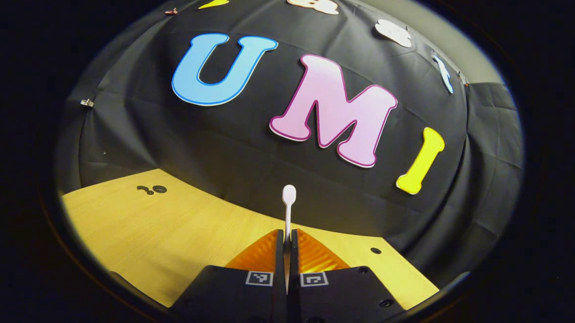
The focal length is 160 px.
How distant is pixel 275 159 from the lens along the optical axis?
18.25 inches

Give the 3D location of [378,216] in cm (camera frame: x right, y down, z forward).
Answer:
(37.2, 25.8, 53.0)

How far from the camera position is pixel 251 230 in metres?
0.408

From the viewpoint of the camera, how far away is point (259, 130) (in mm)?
434

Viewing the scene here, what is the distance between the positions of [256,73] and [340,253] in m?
0.676

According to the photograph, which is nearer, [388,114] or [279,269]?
[279,269]

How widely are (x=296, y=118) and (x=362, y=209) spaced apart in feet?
1.426

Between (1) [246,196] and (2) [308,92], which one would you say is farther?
(1) [246,196]

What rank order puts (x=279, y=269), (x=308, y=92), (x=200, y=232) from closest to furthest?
(x=279, y=269) → (x=200, y=232) → (x=308, y=92)

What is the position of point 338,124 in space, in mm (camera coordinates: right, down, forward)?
(148, -123, 426)

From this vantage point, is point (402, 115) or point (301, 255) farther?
point (402, 115)

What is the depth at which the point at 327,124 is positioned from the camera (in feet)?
1.401

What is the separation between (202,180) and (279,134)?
0.325m

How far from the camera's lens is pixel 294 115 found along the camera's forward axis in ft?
1.376

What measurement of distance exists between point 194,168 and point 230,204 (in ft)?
0.622

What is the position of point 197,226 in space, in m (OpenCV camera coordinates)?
(-0.233, 0.189, 0.323)

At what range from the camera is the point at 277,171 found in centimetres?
47.7

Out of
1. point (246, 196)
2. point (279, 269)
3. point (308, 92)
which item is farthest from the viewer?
point (246, 196)

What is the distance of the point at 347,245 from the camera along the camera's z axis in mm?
465

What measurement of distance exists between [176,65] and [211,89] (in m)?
0.203

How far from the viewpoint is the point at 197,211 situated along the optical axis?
0.385m

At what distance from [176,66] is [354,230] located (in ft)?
3.182

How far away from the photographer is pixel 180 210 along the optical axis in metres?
0.349
